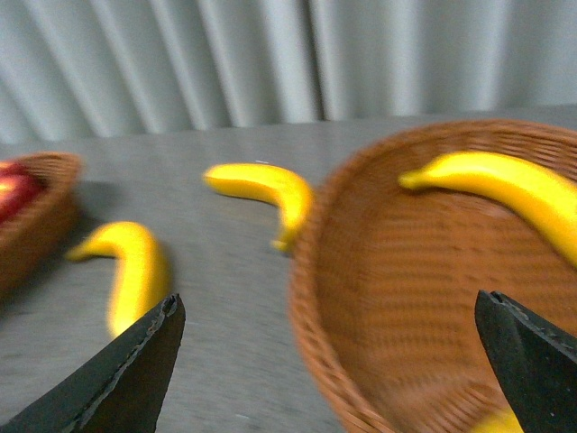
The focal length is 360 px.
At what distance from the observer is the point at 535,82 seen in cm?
52.9

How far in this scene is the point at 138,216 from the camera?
1.511ft

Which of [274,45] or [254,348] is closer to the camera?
[254,348]

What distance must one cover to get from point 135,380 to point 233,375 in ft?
0.649

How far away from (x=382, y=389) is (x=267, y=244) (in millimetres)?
188

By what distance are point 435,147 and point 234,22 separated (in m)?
0.399

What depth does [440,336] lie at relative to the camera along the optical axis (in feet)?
0.801

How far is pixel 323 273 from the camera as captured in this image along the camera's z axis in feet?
0.848

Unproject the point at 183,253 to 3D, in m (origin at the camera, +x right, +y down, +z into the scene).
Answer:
(-0.113, 0.035, 0.383)

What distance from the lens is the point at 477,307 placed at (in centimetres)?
10.1

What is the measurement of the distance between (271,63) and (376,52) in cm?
18.0

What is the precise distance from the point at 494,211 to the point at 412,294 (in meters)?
0.128

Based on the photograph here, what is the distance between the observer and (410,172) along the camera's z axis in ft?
1.220

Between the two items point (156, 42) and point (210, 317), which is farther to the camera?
point (156, 42)

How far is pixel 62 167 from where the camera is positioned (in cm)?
48.5

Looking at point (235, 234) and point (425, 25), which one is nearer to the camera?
point (235, 234)

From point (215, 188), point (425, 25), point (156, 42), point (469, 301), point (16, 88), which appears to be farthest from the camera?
point (16, 88)

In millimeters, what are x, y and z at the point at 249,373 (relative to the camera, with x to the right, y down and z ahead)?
(-29, 110, 260)

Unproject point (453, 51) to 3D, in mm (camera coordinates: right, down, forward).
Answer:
(249, -257, 541)

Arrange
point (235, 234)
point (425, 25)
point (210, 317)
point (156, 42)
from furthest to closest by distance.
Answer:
point (156, 42) → point (425, 25) → point (235, 234) → point (210, 317)

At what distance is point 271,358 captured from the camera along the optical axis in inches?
10.46

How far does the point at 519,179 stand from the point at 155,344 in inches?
12.96

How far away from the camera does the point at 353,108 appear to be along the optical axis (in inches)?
24.30
